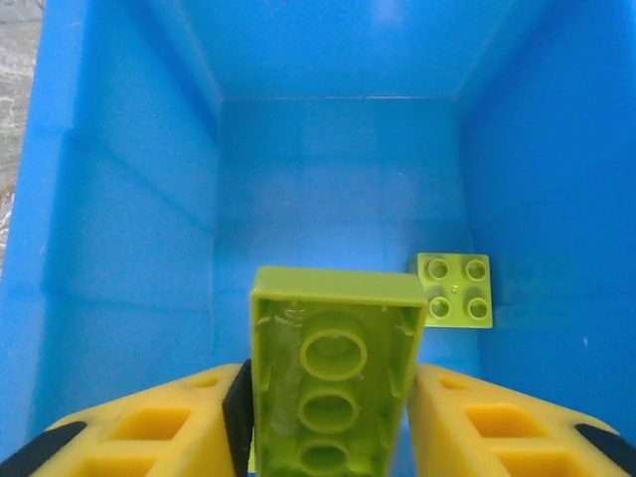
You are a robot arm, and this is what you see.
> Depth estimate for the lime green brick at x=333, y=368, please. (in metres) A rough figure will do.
about 0.08 meters
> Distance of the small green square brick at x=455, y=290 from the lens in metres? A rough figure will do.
about 0.17 meters
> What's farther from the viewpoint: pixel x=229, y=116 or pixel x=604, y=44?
pixel x=229, y=116
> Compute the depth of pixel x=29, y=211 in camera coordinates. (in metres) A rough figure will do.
about 0.08 meters
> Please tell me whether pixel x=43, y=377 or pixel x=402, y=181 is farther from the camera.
pixel x=402, y=181
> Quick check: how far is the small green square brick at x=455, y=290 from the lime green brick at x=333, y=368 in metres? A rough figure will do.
about 0.10 meters
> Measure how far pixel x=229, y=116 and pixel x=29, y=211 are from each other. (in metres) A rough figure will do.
about 0.13 meters
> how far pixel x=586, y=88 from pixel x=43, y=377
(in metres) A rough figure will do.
about 0.15 meters
